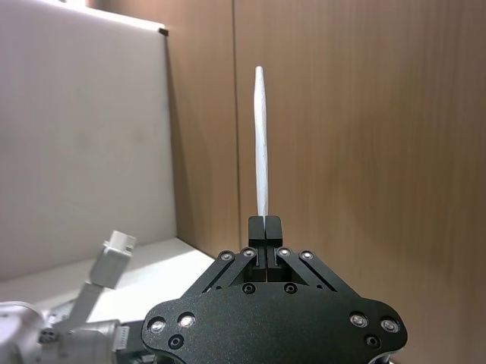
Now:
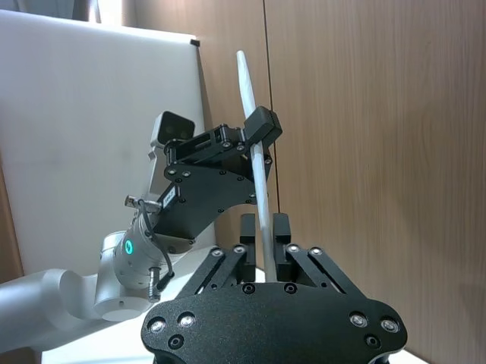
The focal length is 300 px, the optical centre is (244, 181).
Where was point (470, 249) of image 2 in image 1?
[407, 243]
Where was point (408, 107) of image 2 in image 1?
[360, 109]
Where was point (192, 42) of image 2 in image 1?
[160, 30]
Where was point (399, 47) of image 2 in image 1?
[354, 51]
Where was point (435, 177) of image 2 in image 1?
[381, 176]
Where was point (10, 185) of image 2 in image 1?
out of view
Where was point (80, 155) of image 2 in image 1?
[34, 139]
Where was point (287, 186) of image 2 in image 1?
[247, 181]
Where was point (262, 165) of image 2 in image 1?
moved
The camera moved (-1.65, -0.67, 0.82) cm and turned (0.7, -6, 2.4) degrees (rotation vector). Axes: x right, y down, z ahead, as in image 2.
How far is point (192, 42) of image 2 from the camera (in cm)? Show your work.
Same point in image 1: (160, 30)
Lens distortion: small
Corrected for the turn = (160, 30) rotated by (-0.7, 6, -2.4) degrees = (187, 41)
Disparity in x = 187 - 192 = -5 px, too small to triangulate
Estimated depth ≈ 87.7 cm
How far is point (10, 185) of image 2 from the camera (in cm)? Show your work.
Same point in image 1: out of view, so can't triangulate
Estimated depth ≈ 67.6 cm
